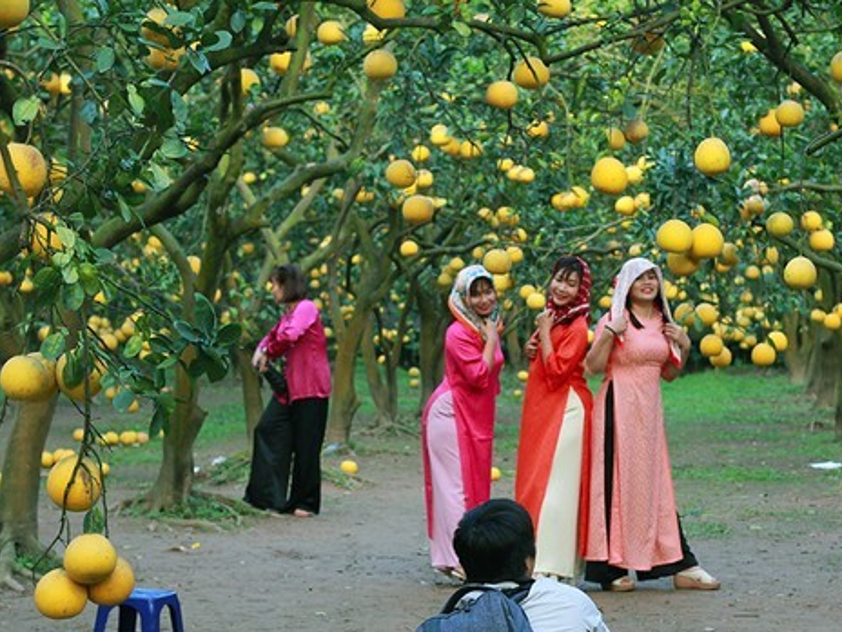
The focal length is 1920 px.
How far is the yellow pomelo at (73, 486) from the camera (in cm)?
471.9
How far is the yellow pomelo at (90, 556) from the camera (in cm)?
474.2
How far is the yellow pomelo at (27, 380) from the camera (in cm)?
469.9
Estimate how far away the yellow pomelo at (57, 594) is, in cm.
492.6
